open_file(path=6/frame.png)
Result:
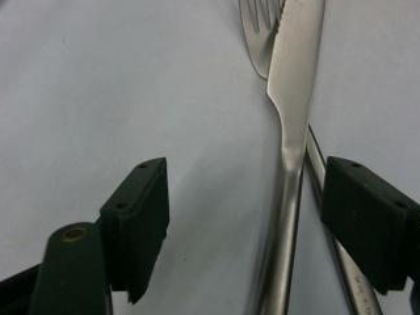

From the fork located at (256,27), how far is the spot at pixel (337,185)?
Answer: 86 mm.
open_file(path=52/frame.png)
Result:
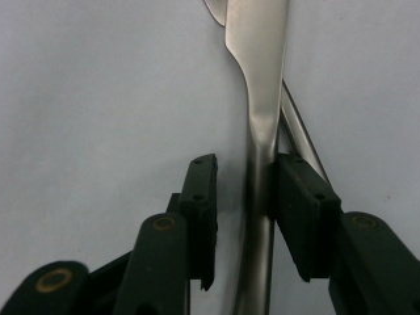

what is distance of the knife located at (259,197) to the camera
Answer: 90 mm.
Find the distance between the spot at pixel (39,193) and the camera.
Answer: 108 mm.
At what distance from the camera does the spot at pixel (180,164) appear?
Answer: 108 mm.
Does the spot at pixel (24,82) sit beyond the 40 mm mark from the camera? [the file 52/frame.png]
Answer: Yes.
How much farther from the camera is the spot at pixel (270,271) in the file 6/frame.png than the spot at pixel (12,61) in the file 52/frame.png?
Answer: 22 mm.
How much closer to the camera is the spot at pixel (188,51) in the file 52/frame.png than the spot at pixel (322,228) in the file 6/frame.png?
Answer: 25 mm.
